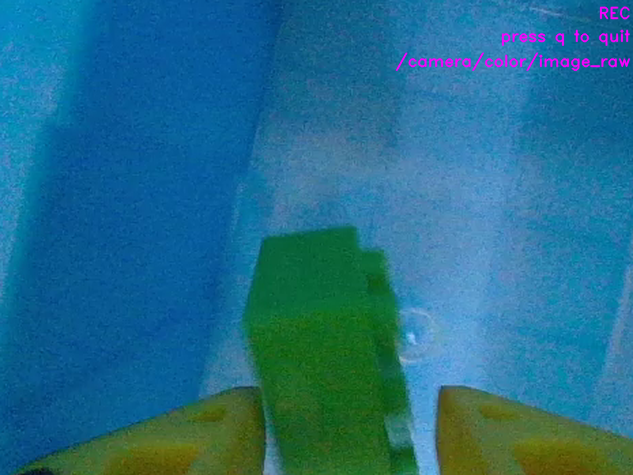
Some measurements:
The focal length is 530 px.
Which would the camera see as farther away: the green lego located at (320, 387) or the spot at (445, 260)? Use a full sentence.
Measured from the camera, the farther of the green lego located at (320, 387) and the spot at (445, 260) is the spot at (445, 260).

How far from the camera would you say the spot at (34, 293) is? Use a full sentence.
The spot at (34, 293) is at a depth of 67 millimetres.

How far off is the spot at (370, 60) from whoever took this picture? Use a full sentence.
The camera sees the spot at (370, 60) at a depth of 166 millimetres.

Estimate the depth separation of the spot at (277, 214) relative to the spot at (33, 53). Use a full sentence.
Taking the spot at (33, 53) as the reference, the spot at (277, 214) is farther away by 107 millimetres.

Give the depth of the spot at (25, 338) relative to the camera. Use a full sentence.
The camera is separated from the spot at (25, 338) by 67 millimetres.

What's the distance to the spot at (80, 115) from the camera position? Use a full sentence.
The camera depth at the spot at (80, 115) is 68 millimetres.

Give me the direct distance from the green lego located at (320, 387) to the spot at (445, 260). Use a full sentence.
The vector from the green lego located at (320, 387) to the spot at (445, 260) has a length of 102 millimetres.

